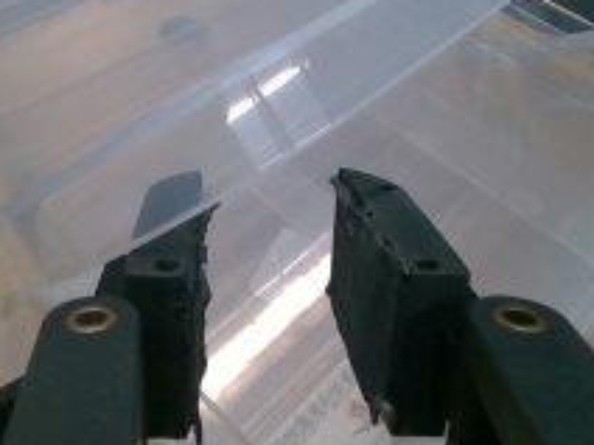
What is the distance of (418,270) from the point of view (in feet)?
0.262

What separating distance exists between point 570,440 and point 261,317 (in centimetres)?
30.2

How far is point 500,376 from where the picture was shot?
69 mm

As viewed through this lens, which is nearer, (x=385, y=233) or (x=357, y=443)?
(x=385, y=233)

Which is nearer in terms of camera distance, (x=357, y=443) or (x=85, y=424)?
(x=85, y=424)

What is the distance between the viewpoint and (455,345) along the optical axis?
0.082 metres

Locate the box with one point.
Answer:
(399, 20)

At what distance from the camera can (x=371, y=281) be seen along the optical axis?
91 mm

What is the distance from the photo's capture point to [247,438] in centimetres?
31.0

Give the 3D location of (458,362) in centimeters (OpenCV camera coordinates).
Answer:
(2.0, 1.8, 8.2)

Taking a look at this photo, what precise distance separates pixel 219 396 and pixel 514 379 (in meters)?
0.275

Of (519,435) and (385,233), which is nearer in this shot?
(519,435)

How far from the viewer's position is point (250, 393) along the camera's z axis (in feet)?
1.080

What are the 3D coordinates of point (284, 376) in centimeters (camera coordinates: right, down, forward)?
(-0.8, 8.4, 33.8)

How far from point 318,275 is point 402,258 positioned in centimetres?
29.8

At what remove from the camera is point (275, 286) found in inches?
14.56

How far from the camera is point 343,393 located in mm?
339

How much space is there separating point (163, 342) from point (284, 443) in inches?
10.07
